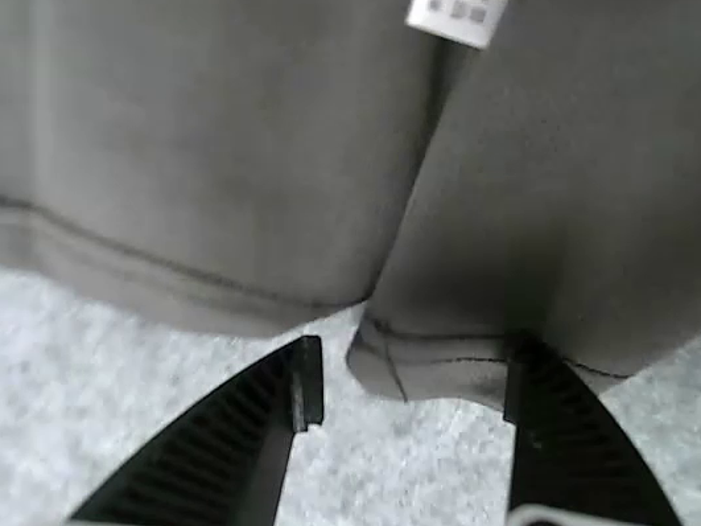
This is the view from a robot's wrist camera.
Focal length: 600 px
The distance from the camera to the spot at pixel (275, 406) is 10.9 centimetres.
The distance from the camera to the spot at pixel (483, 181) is 11.4 centimetres.
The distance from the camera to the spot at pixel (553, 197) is 11.3 centimetres.
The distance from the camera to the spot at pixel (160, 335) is 14.7 centimetres.
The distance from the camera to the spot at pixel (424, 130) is 11.6 centimetres.
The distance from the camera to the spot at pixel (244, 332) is 14.2 centimetres.
